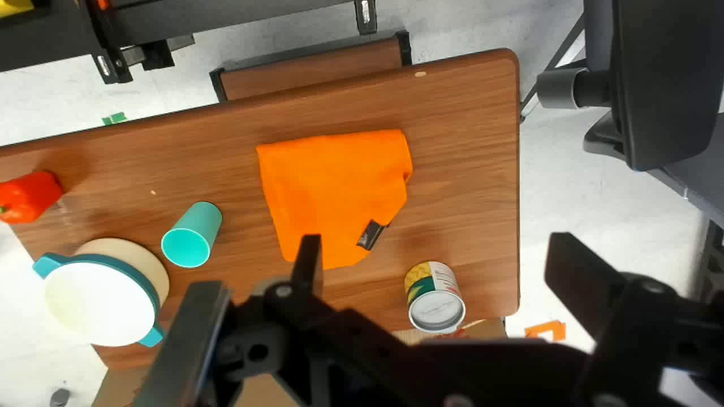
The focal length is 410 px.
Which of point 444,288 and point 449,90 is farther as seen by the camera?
point 444,288

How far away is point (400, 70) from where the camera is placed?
16.62 inches

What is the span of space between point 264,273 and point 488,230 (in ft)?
0.929

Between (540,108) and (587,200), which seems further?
(587,200)

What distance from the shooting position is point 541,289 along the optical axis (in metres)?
1.539

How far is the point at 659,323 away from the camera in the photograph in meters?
0.093

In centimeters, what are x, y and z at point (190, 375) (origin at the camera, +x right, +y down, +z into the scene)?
(-3.5, 3.4, 8.3)

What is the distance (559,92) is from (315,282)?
0.626 meters

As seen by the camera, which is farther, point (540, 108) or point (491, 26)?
point (540, 108)

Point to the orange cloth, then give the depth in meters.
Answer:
(334, 192), 0.461 meters

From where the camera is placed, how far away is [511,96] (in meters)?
0.424

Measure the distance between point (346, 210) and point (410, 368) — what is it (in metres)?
0.393

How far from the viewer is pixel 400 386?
73 mm

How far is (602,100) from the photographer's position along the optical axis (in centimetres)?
52.9

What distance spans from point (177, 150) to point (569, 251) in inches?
16.40

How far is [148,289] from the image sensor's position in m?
0.466

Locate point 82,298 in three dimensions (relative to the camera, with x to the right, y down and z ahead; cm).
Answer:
(-31.3, 10.3, 46.1)

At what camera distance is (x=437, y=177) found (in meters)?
0.468
